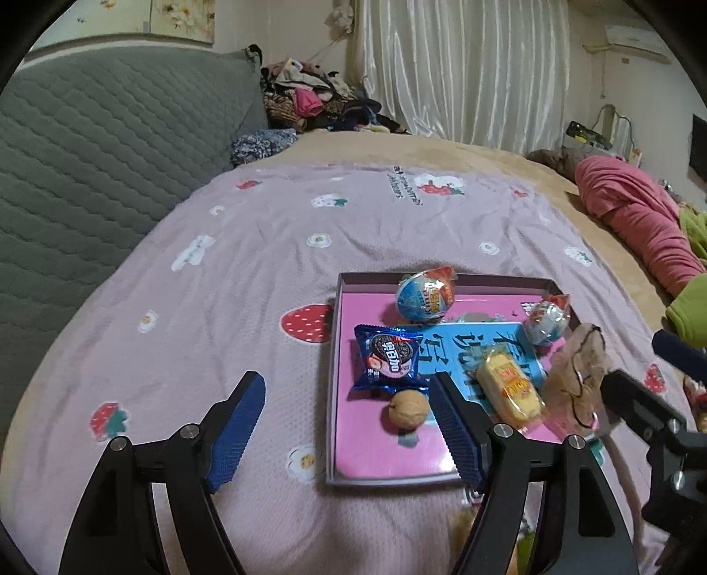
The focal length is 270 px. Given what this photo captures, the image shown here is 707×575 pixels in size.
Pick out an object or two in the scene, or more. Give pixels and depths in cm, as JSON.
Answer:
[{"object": "walnut", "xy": [409, 409], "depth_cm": 20.2}]

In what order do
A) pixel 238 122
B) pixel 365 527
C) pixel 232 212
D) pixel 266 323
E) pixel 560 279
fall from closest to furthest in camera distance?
pixel 365 527 < pixel 266 323 < pixel 560 279 < pixel 232 212 < pixel 238 122

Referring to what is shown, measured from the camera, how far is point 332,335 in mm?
254

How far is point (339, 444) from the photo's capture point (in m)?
0.203

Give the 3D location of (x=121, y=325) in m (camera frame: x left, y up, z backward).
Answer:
(0.307, -0.030, -0.272)

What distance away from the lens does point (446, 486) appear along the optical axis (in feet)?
0.575

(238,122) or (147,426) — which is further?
(238,122)

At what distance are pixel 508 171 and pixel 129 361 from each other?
1.212m

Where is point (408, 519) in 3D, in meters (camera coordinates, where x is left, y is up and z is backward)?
(-0.045, -0.166, -0.158)

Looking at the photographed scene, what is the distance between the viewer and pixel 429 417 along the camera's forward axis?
220 mm

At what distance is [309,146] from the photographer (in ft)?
3.331

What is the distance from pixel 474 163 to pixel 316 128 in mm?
1001

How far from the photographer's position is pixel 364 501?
6.71 inches

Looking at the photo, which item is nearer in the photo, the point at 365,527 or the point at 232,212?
the point at 365,527

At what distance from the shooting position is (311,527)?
0.495ft

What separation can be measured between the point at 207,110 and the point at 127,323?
859 millimetres

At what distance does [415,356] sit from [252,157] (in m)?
0.984

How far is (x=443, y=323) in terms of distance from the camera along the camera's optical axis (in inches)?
11.69
